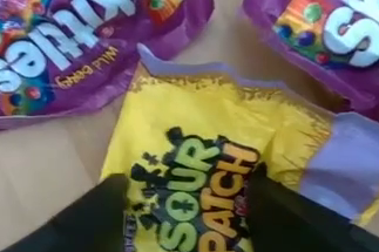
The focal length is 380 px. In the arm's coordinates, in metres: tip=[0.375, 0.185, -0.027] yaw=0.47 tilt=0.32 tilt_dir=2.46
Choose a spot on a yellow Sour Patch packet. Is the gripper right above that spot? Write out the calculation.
Yellow Sour Patch packet: at (203, 217)
Where the gripper would land: (186, 184)
Gap right in the picture ≈ 0.005 m
Gap up in the picture ≈ -0.004 m
Picture right, in the arm's axes = (cos(yaw), sin(yaw)) = (cos(0.47), sin(0.47)) = (0.892, 0.453)
Picture up, in the arm's axes = (-sin(yaw), cos(yaw)) = (-0.453, 0.892)
Move = gap right · picture right + gap up · picture up = 0.005 · (0.892, 0.453) + (-0.004) · (-0.453, 0.892) = (0.006, -0.001) m
Goal = tip + move = (0.375, 0.185) + (0.006, -0.001) = (0.381, 0.184) m
Length of the move = √(0.006² + (-0.001)²) = 0.006 m
Lined up (within 0.02 m)? 0.006 < 0.02, so yes
